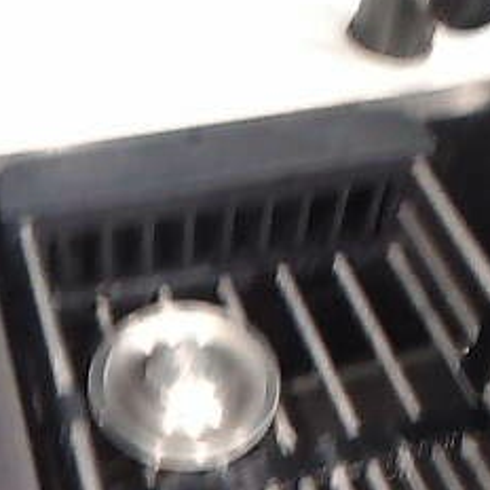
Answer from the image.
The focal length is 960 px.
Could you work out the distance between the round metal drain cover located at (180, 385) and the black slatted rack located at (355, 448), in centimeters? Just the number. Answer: 8.4
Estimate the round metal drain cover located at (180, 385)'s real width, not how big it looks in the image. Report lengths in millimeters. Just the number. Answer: 86
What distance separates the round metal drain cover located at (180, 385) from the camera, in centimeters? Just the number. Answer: 42.9
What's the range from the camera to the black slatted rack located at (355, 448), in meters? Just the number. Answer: 0.431
